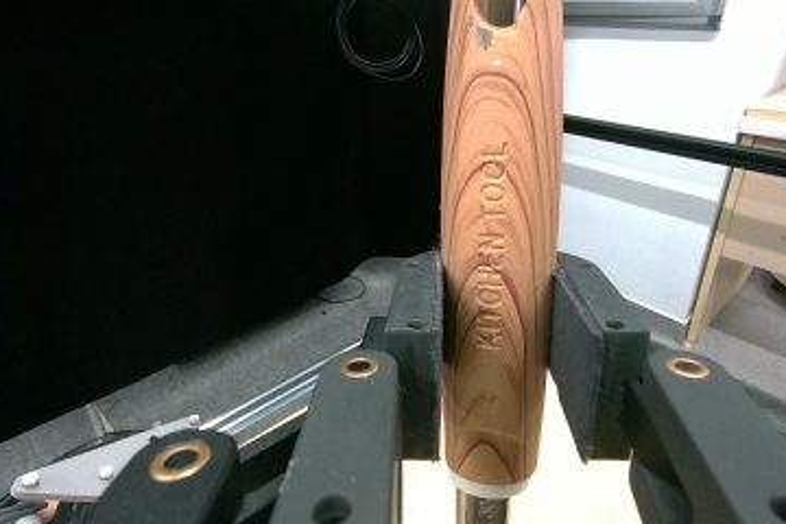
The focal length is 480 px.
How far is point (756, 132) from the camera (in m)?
1.14
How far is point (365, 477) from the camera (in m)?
0.05
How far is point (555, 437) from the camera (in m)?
0.46
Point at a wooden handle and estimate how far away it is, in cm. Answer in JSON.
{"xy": [503, 88], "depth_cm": 8.6}
